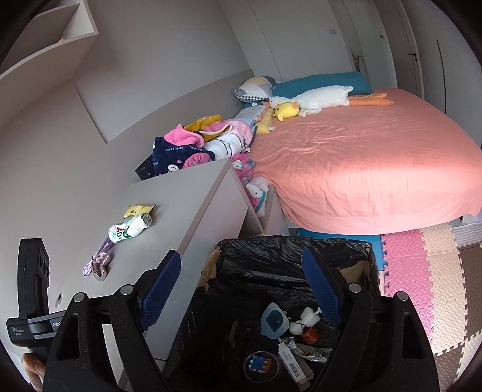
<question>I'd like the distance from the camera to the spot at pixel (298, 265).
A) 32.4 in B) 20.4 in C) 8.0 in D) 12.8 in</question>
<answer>D</answer>
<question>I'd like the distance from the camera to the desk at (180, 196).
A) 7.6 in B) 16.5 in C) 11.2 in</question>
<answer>B</answer>
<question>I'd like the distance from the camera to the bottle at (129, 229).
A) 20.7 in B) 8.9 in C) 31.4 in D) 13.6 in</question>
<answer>D</answer>
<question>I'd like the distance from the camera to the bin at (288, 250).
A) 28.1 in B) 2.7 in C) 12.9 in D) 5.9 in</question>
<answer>C</answer>
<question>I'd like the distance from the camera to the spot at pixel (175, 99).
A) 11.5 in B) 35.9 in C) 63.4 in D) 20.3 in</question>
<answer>B</answer>
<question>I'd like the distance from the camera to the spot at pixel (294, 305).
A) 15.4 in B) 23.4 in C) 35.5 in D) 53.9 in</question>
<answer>A</answer>
